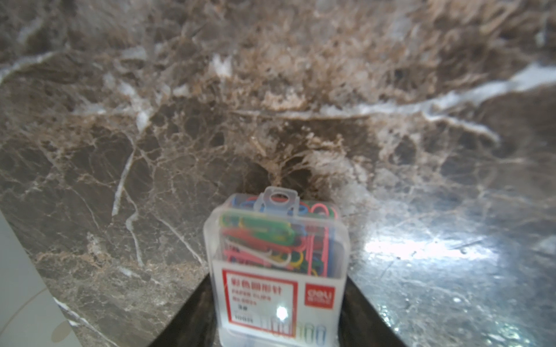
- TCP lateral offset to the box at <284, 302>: 0.3 cm to the right
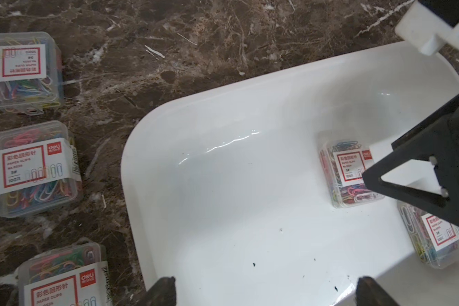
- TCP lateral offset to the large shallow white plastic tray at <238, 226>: 2.6 cm to the left
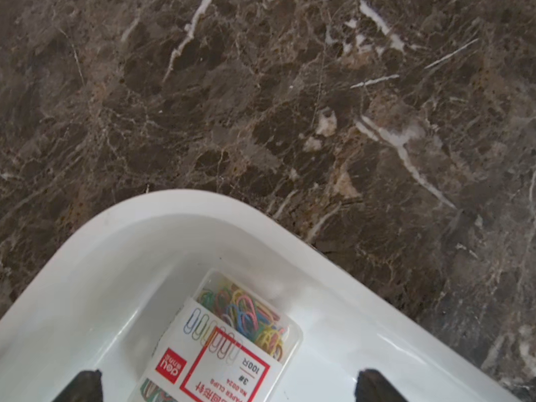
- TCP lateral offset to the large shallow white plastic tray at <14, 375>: 7.8 cm to the left
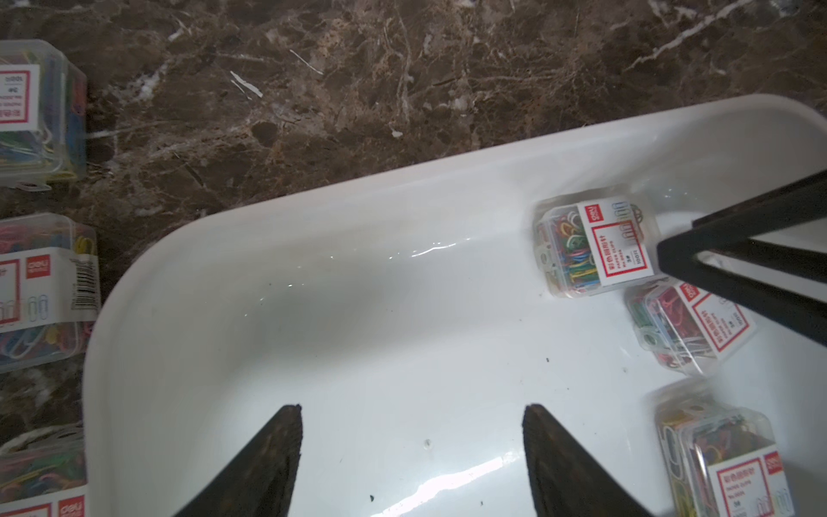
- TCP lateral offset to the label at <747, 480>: 18.5 cm to the right
